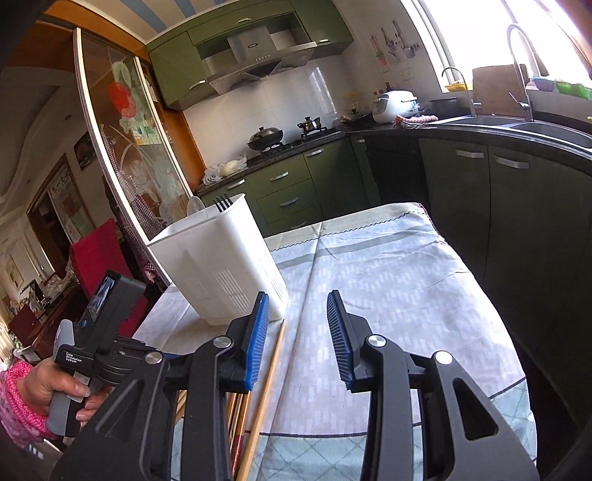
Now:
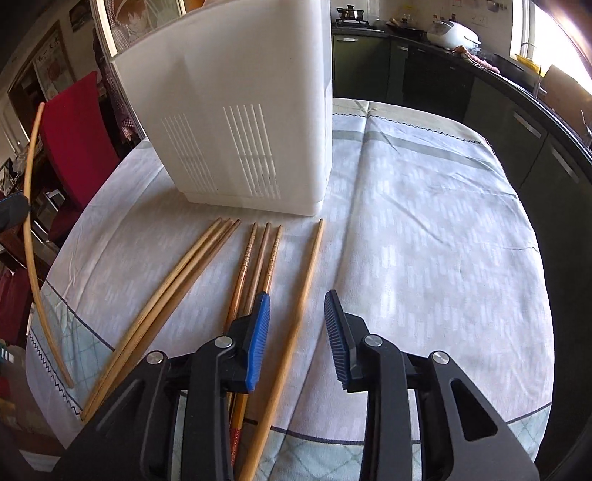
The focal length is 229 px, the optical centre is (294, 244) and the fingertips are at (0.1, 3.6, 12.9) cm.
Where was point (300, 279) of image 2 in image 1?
[272, 354]
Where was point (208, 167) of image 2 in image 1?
[215, 302]
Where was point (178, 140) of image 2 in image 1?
[195, 290]
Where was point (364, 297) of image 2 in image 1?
[306, 354]
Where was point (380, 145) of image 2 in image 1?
[323, 259]
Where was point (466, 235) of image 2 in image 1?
[384, 296]
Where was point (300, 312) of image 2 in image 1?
[273, 369]
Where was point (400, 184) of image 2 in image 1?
[334, 282]
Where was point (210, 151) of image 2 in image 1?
[213, 294]
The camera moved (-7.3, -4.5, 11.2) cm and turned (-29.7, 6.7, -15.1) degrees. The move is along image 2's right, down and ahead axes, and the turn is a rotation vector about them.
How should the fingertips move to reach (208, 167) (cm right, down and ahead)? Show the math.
Same point in image 1: (215, 302)
Lens distortion: too large to triangulate
Depth ≈ 15.5 cm
Right of the camera ≈ -6.3 cm
Down from the camera ≈ -5.8 cm
From the fingertips = (right, down, depth) - fingertips = (-6.3, -5.8, 15.5) - (0.1, 3.6, 12.9) = (-6.4, -9.4, 2.6) cm
Would closing now pinch that exact spot? no
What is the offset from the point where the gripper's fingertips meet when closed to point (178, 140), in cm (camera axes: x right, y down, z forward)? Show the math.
Same point in image 1: (195, 290)
Lens distortion: too large to triangulate
Depth ≈ 13.6 cm
Right of the camera ≈ -8.3 cm
Down from the camera ≈ -7.4 cm
From the fingertips = (right, down, depth) - fingertips = (-8.3, -7.4, 13.6) - (0.1, 3.6, 12.9) = (-8.4, -11.0, 0.7) cm
Would closing now pinch that exact spot? no
